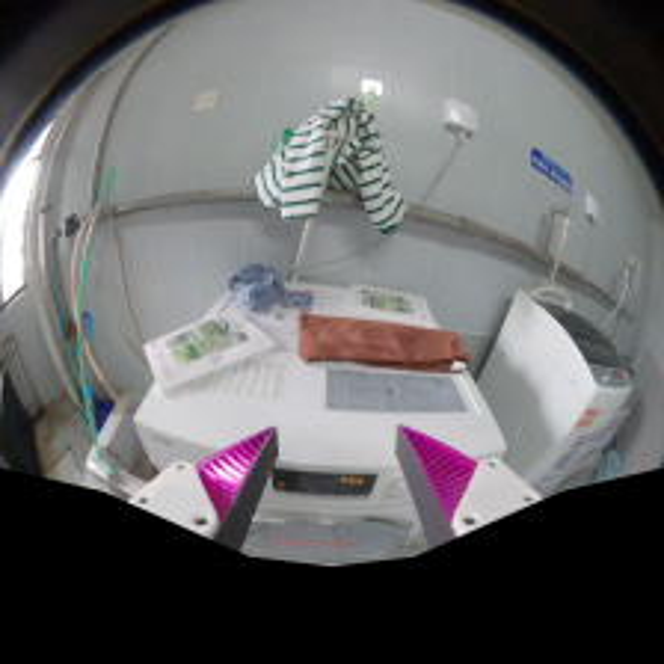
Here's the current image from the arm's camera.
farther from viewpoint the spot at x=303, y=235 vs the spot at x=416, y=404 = spot at x=303, y=235
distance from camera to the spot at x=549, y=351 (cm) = 53.4
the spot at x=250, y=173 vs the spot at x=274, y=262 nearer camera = spot at x=250, y=173
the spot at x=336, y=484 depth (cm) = 30.7
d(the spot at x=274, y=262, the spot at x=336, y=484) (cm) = 67.7
